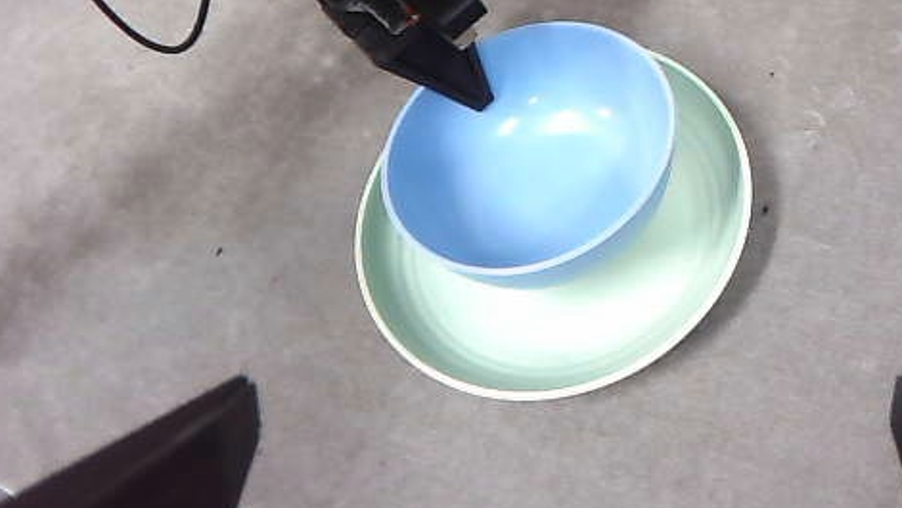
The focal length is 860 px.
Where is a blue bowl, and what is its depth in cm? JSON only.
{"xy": [523, 188], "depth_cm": 43.1}
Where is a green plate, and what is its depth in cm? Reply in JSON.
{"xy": [573, 336], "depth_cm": 41.1}
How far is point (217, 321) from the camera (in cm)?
46.2
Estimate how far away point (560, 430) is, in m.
0.391
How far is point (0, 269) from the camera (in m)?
0.517
